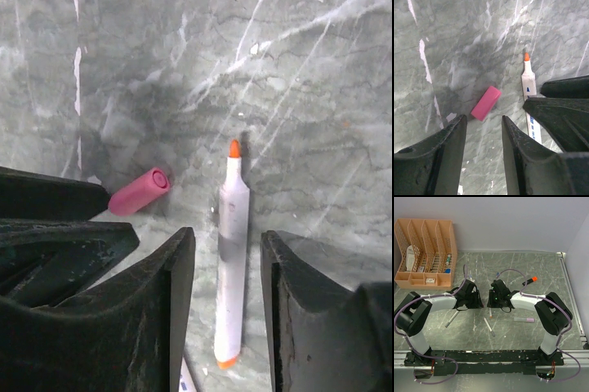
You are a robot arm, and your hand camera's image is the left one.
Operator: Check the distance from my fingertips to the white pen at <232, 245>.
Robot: 0.3 inches, roughly.
